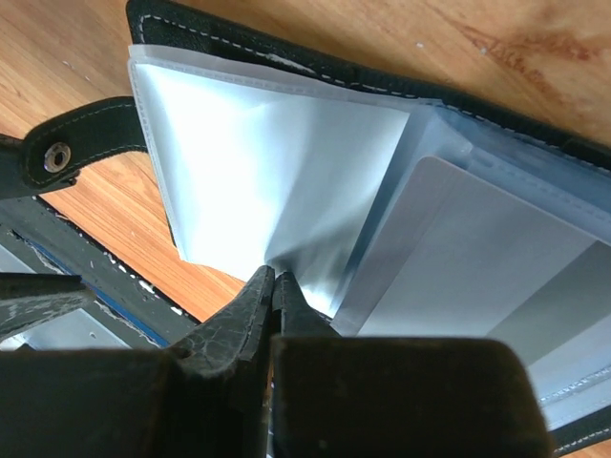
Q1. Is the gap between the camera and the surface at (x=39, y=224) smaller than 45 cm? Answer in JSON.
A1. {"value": true}

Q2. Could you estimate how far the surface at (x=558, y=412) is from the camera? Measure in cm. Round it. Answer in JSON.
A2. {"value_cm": 12}

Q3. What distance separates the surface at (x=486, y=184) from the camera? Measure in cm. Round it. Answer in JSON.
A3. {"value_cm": 8}

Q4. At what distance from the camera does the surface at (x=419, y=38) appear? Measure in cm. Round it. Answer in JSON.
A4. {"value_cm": 8}

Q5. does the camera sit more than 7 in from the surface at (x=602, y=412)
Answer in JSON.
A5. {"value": false}

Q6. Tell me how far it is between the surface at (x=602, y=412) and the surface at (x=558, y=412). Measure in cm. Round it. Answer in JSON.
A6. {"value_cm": 1}

